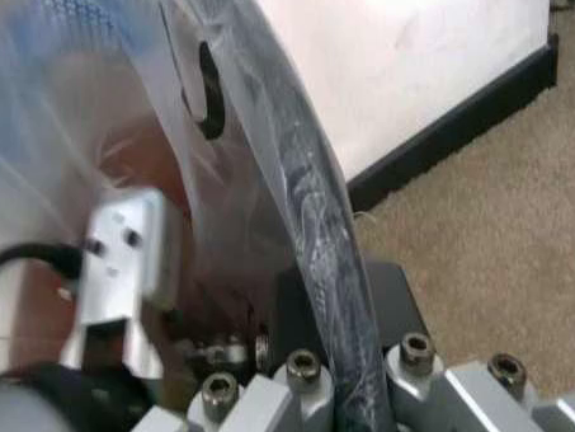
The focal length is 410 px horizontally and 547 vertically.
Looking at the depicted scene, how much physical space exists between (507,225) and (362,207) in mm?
174

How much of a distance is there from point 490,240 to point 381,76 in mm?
189

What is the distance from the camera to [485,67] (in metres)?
0.52

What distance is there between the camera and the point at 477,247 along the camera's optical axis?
18.95 inches

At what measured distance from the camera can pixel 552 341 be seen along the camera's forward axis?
0.40 metres

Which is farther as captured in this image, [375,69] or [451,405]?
[375,69]

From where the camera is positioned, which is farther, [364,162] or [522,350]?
[364,162]

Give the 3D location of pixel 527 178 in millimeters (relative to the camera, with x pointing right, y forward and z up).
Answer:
(289, 502, 33)

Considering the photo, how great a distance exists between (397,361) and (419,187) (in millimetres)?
486

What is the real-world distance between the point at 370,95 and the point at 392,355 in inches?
16.39

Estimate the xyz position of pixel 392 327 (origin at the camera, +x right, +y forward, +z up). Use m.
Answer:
(0.026, 0.103, -0.021)

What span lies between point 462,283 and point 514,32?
0.24 metres

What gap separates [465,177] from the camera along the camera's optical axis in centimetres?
53.6

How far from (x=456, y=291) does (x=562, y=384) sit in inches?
4.76

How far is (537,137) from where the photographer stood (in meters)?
0.53

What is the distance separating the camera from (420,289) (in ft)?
1.58

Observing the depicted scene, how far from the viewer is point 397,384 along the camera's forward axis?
90 mm

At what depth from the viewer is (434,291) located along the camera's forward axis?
0.47 metres

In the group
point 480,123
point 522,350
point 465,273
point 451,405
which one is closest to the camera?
point 451,405

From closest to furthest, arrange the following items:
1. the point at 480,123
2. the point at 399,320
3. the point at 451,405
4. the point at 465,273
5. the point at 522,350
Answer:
1. the point at 451,405
2. the point at 399,320
3. the point at 522,350
4. the point at 465,273
5. the point at 480,123

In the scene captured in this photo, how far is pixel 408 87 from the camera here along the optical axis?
497 mm

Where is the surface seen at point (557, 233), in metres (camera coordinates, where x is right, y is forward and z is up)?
(0.296, 0.454, -0.014)
